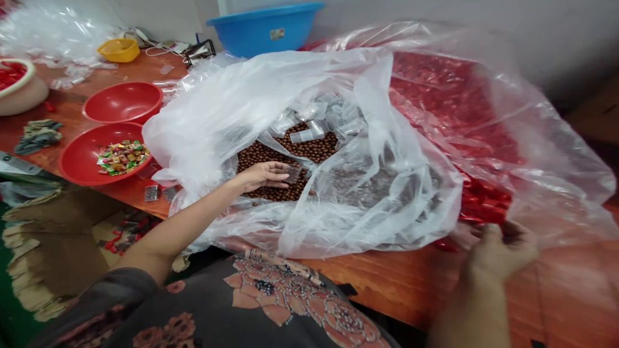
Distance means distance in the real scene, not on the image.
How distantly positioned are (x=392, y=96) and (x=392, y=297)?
0.58 metres

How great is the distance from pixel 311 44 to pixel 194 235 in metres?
0.78

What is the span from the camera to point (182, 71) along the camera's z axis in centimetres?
61.4

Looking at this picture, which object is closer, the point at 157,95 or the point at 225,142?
the point at 225,142

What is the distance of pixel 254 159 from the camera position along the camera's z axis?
0.46 m

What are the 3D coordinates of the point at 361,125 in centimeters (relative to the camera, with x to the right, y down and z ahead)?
(11.0, -15.2, 48.6)

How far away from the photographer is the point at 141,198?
366 millimetres

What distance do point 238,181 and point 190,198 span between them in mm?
125

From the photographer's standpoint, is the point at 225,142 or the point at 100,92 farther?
the point at 100,92

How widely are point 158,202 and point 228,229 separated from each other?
225 mm

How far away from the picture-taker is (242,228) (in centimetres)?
34.9

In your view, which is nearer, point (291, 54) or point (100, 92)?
point (291, 54)

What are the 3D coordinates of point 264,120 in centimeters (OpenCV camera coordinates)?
(-9.4, -14.9, 37.1)

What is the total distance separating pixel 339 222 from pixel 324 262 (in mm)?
129

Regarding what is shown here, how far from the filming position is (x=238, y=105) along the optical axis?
308 mm

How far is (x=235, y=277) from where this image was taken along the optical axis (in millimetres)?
199

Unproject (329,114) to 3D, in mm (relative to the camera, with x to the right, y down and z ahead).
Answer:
(42, -191, 477)

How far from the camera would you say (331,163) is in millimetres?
428

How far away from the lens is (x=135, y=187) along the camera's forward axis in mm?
375

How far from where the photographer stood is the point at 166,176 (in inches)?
12.32

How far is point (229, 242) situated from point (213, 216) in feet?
0.32
